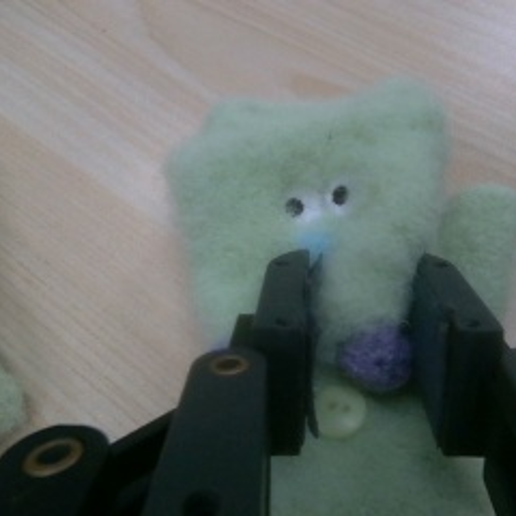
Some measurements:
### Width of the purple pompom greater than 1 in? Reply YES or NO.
NO.

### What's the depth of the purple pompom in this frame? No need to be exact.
3 in.

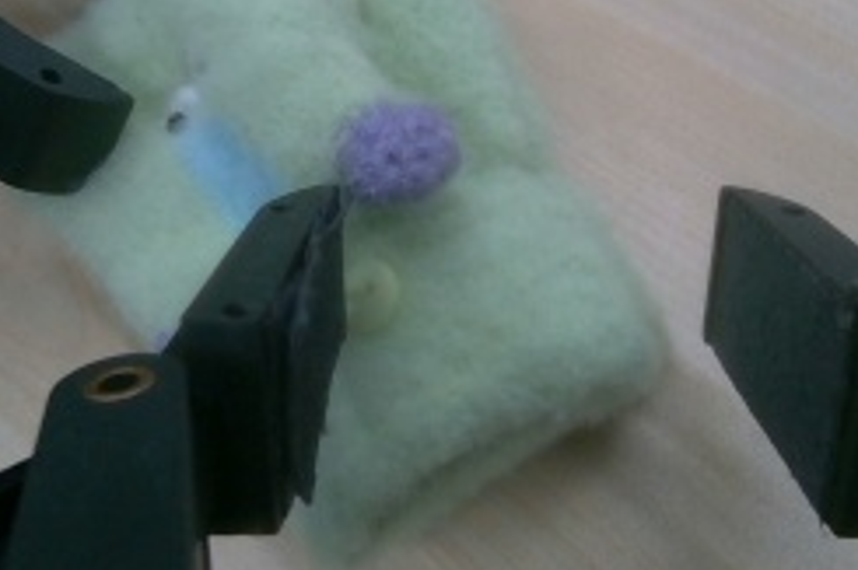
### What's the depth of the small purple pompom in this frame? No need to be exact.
4 in.

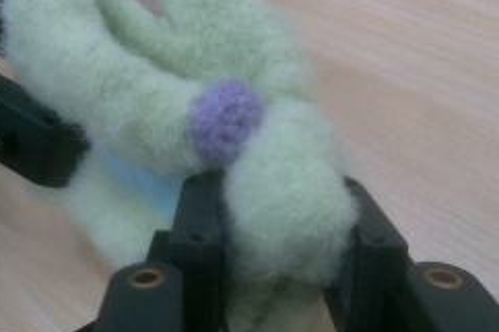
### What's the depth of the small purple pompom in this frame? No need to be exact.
4 in.

